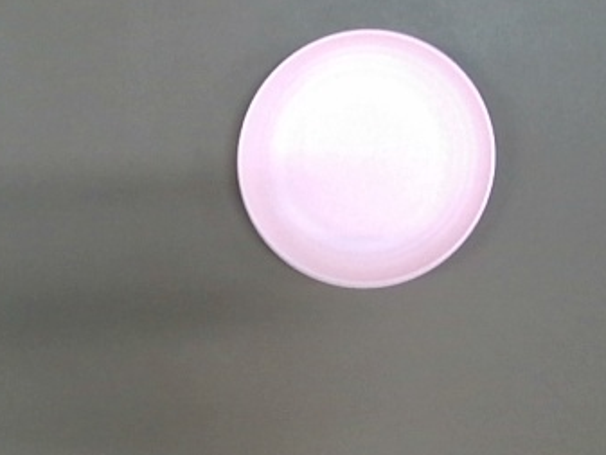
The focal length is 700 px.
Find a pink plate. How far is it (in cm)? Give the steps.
Position in the image: (367, 151)
Endpoints: (238, 159), (493, 159)
Size in the image = 493 - 238 = 255 px
Real size: about 19.6 cm
Distance = focal length * real size / size in the image = 700 * 19.6 / 255 = 53.8 cm
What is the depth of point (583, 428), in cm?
60.2
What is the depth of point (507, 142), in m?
0.551
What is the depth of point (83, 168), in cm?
56.2
